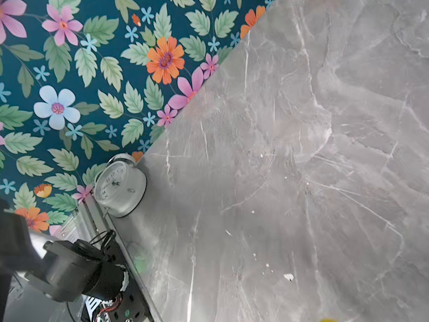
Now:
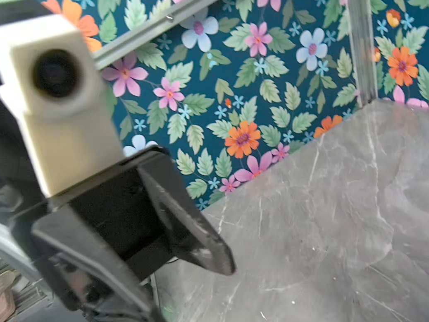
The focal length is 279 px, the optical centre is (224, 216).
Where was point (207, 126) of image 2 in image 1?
[121, 55]
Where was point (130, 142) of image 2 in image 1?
[39, 98]
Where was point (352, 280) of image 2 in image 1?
[301, 174]
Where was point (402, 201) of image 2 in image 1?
[335, 82]
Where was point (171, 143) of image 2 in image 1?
[87, 86]
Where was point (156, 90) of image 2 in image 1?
[45, 24]
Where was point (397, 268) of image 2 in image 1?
[339, 150]
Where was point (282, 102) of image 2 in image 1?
[196, 3]
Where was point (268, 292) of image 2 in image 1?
[228, 210]
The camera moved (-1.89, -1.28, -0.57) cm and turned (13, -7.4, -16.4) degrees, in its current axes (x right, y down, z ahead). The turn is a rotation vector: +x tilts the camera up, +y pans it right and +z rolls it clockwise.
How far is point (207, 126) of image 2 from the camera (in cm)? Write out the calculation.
In image 1: (121, 55)
Lens distortion: small, but non-square pixels can throw off triangulation
Depth by eye ≈ 73.0 cm
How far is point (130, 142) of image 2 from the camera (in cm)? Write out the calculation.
In image 1: (39, 98)
Lens distortion: small, but non-square pixels can throw off triangulation
Depth by eye ≈ 68.7 cm
